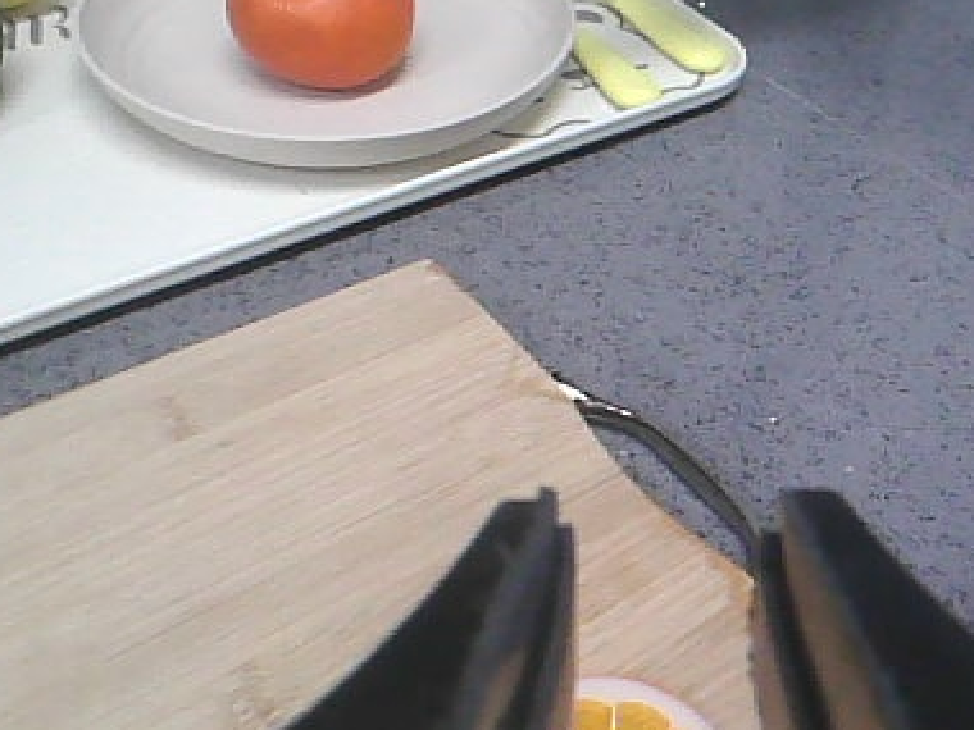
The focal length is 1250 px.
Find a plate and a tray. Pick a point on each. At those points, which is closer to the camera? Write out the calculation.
Plate: at (490, 44), depth: about 56.3 cm
Tray: at (52, 211), depth: about 44.1 cm
Compare the depths: 44.1 < 56.3
Closer to the camera: tray
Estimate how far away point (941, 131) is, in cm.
54.6
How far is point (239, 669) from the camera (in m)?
0.30
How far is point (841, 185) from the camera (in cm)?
50.5
